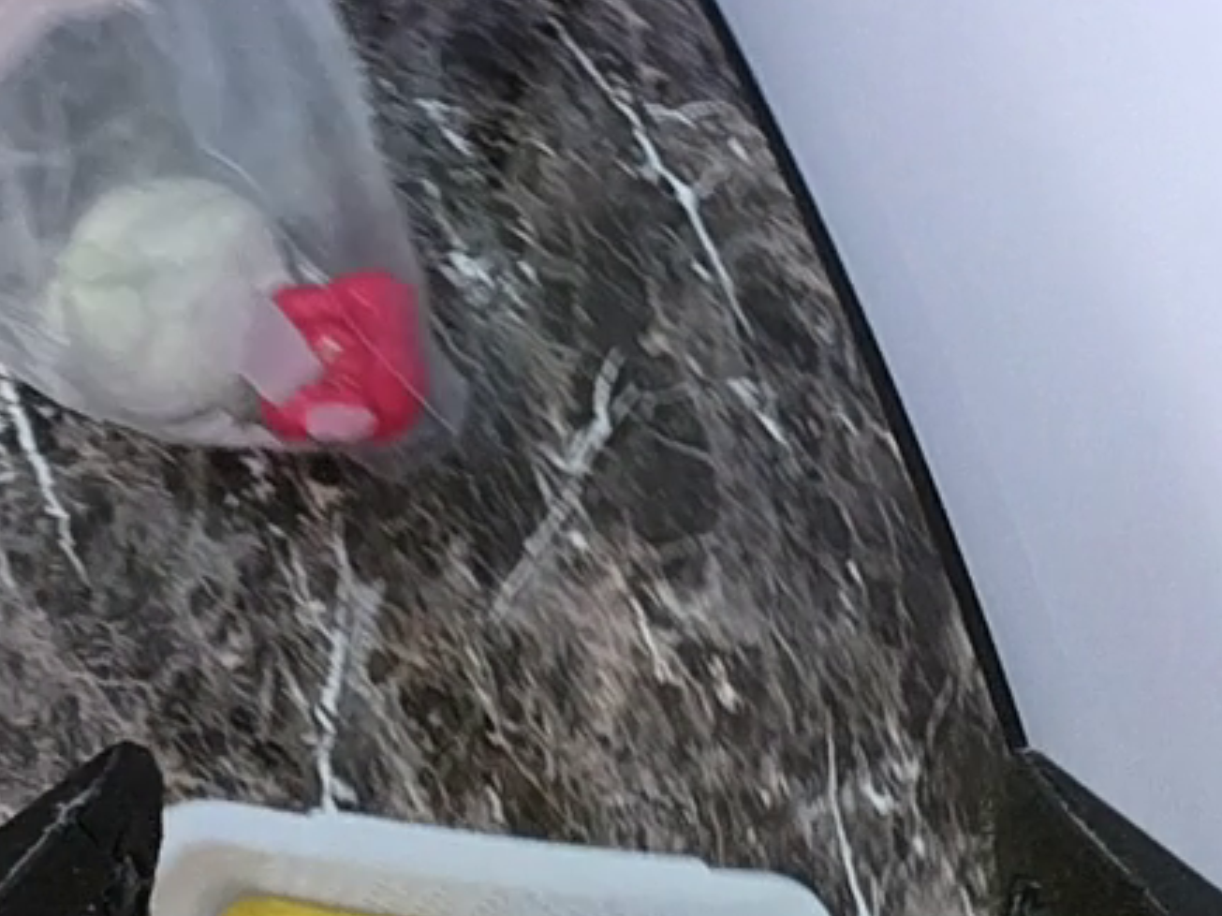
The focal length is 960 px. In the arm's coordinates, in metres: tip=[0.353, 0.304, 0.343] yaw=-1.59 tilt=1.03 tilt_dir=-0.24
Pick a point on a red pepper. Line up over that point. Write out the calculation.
Red pepper: pixel (349, 361)
Going straight down, the gripper lands at: (331, 833)
Gap right in the image ≈ -0.009 m
Gap up in the image ≈ 0.171 m
Image right, in the arm's axes = (cos(yaw), sin(yaw)) = (cos(-1.59), sin(-1.59)) = (-0.019, -1.000)
Image up, in the arm's axes = (-sin(yaw), cos(yaw)) = (1.000, -0.019)
Move = gap right * image right + gap up * image up = -0.009 * (-0.019, -1.000) + 0.171 * (1.000, -0.019) = (0.171, 0.006) m
Target = tip + move = (0.353, 0.304) + (0.171, 0.006) = (0.524, 0.310) m
Length of the move = sqrt(0.171^2 + 0.006^2) = 0.171 m
Lined up before the move (within 0.02 m)? 0.171 >= 0.02, so no
